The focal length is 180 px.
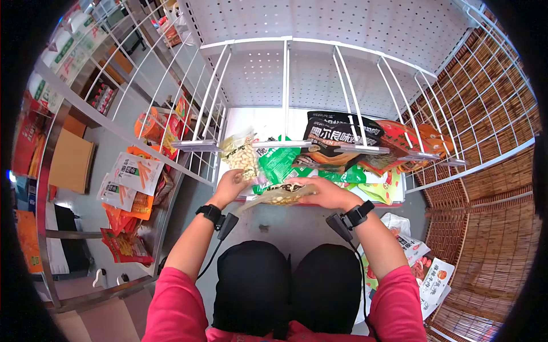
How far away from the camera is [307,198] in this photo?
381 mm

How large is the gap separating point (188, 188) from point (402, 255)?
0.849 m

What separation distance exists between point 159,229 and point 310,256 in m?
0.543

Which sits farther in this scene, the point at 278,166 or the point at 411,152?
the point at 278,166

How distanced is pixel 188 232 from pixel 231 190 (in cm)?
14.9

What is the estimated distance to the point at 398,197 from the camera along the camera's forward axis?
535 millimetres

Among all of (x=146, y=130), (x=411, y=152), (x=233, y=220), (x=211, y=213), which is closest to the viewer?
(x=411, y=152)

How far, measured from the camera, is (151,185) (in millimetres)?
464

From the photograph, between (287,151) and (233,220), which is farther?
(287,151)

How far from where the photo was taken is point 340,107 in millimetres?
604

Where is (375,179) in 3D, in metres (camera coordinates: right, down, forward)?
(0.316, 0.013, 0.520)

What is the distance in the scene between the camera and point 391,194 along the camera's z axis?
0.525m

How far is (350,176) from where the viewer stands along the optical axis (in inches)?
21.41

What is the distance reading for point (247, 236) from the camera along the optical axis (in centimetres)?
68.3

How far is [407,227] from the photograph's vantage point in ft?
2.111

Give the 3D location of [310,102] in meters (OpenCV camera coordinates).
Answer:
(0.114, -0.271, 0.601)

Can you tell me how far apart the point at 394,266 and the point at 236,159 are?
0.516 meters

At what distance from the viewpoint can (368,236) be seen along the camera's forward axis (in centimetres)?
29.2

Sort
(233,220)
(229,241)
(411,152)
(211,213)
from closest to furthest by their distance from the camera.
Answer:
(411,152)
(211,213)
(233,220)
(229,241)

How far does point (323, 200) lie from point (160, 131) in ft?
2.077

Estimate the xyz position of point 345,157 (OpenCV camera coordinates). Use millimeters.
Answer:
(143, -39, 361)

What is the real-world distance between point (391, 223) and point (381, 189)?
10.15 inches
